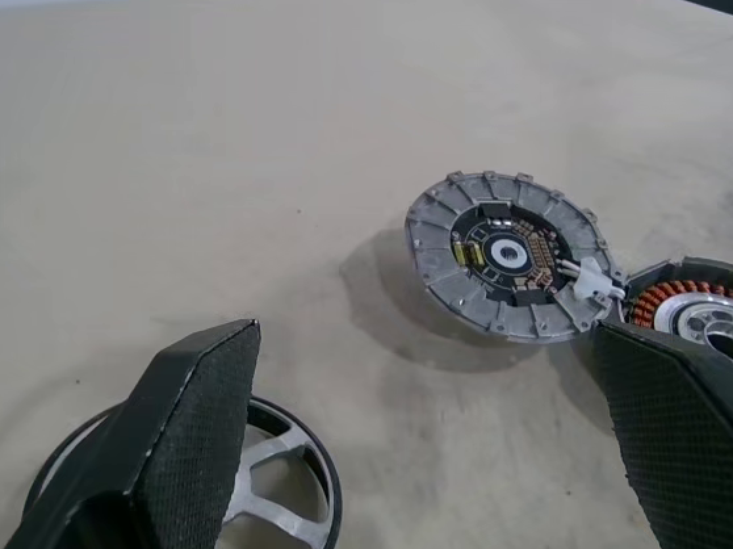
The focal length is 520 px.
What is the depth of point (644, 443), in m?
0.084
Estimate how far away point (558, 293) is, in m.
0.191
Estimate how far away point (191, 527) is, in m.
0.070
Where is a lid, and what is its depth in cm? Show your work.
Pixel: (507, 254)
Edges: (419, 198), (604, 316)
Apparent size = √((604 − 419)² + (316 − 198)²) = 219 px
Real size ≈ 8.2 cm
Depth = focal length × real size / apparent size = 520 × 8.2 / 219 = 19.5 cm
